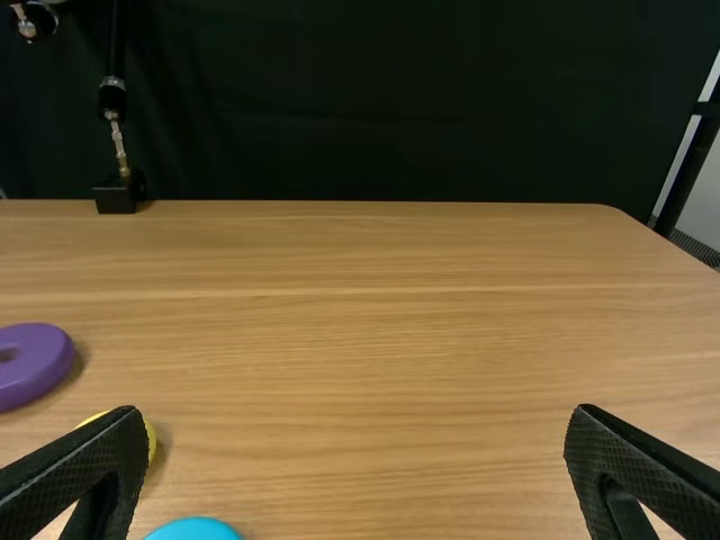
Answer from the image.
How far does the surface at (451, 18) lie from the point of view of this shot?
roughly 24.1 inches
How much further away from here is the surface at (17, 280) than the surface at (200, 377)?
roughly 3.8 inches
What's the distance to the surface at (434, 243) from the camera position?
roughly 20.5 inches
